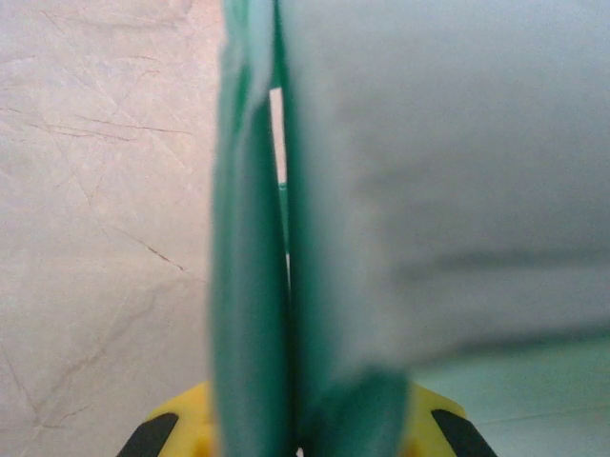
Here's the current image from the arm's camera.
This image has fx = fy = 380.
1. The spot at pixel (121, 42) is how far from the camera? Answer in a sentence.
From the viewpoint of this photo, the spot at pixel (121, 42) is 17.0 cm away.
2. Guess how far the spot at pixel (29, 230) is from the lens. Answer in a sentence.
Measured from the camera, the spot at pixel (29, 230) is 13.1 cm away.
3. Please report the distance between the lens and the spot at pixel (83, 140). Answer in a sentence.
Looking through the camera, the spot at pixel (83, 140) is about 15.0 cm away.
